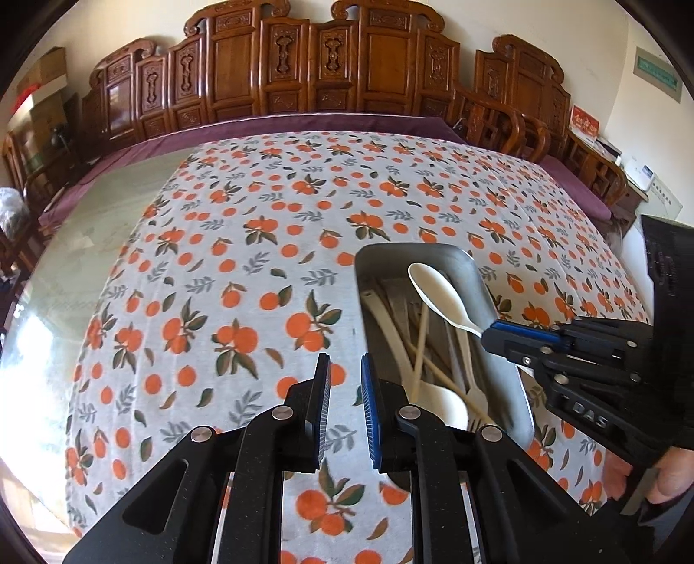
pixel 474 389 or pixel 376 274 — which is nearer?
pixel 474 389

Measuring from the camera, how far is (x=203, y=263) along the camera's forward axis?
0.292 m

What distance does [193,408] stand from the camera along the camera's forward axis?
0.194 m

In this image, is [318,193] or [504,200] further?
[504,200]

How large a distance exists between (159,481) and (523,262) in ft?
1.413

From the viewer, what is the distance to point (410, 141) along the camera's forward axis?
1.797 ft

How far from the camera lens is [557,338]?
0.425ft

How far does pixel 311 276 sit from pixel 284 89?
3.685 feet

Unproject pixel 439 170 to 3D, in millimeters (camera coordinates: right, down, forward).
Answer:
(182, -245, 463)

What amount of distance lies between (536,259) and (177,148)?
3.873 ft

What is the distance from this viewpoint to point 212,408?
19.7cm

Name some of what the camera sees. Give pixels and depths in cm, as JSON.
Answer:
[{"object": "orange-print tablecloth", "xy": [243, 260], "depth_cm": 29.7}, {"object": "tabletop", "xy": [130, 208], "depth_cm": 36.7}]

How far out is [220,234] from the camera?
32.3 centimetres

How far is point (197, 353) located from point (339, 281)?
0.543ft

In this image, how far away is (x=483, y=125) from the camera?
76.7 centimetres

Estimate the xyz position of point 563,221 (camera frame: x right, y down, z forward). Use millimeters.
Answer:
(470, -159, 420)

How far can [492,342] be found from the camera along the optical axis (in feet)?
0.519
